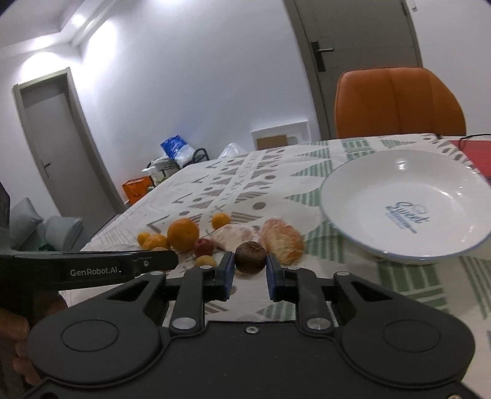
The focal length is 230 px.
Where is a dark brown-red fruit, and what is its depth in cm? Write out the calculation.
Pixel: (203, 247)
Endpoints: (193, 248), (213, 245)
Apparent size = sqrt((213 - 193)**2 + (248 - 245)**2) = 20 px
Physical size ~ 2.4 cm
Depth = focal length * physical size / apparent size = 230 * 2.4 / 20 = 27.6 cm
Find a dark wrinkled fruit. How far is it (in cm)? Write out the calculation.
Pixel: (249, 254)
Endpoints: (250, 241), (250, 275)
Apparent size = 275 - 241 = 34 px
Physical size ~ 2.0 cm
Depth = focal length * physical size / apparent size = 230 * 2.0 / 34 = 13.5 cm
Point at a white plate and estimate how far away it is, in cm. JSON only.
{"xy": [408, 205], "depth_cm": 22.3}
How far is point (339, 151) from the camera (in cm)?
40.4
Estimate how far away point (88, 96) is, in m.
2.012
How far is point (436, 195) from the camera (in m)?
0.213
